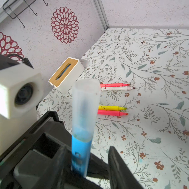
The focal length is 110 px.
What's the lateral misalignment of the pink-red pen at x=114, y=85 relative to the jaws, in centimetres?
right by 11
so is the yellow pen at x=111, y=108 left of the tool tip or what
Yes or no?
No
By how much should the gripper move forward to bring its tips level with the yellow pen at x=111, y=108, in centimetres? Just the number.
23
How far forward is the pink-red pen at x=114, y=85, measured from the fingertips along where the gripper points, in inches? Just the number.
12
